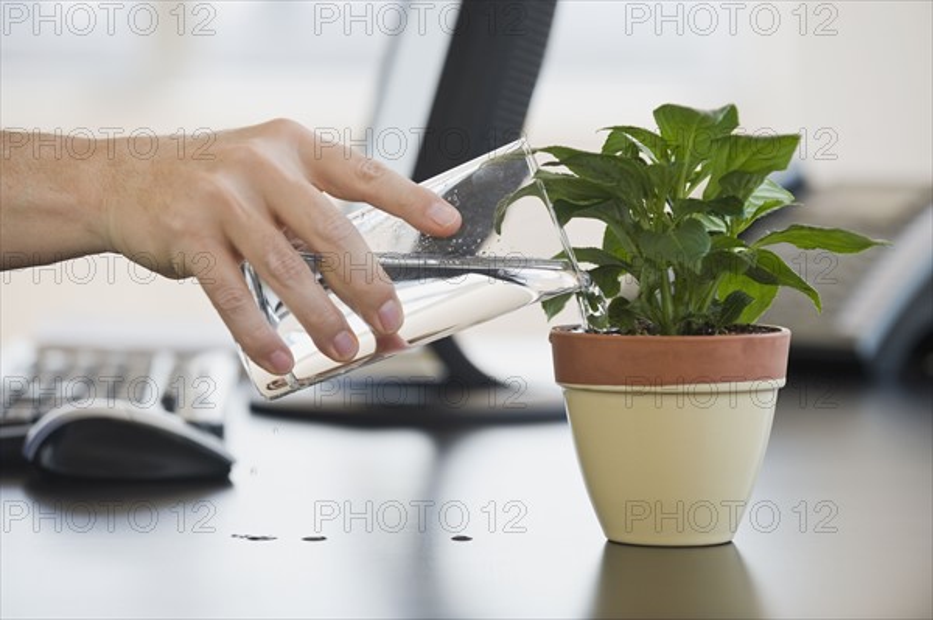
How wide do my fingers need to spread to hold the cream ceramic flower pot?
9.1 centimeters
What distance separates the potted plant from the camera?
90.5 centimeters
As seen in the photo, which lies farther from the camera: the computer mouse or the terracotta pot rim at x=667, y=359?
the computer mouse
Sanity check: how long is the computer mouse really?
10.9 centimeters
